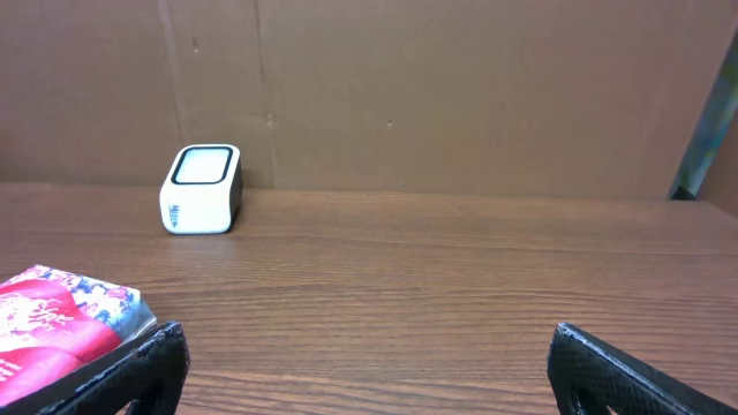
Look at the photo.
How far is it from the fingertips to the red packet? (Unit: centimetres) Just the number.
29.1
